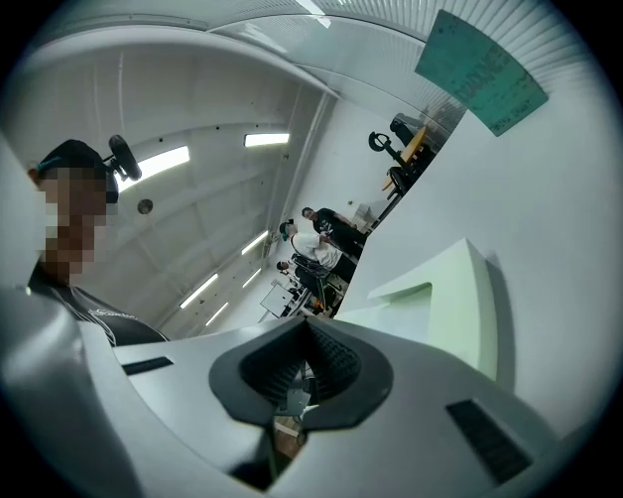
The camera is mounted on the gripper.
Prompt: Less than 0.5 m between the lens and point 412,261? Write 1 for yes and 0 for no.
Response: 1

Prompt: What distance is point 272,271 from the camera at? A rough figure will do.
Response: ~6.6 m.

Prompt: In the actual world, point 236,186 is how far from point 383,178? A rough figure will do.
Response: ~4.0 m.

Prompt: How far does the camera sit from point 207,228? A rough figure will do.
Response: ~3.7 m.

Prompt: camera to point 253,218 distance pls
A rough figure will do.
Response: ~5.4 m.

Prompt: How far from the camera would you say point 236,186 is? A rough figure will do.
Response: ~3.8 m.

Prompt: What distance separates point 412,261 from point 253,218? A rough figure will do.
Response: ~5.8 m.

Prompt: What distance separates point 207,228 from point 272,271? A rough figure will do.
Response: ~3.5 m.

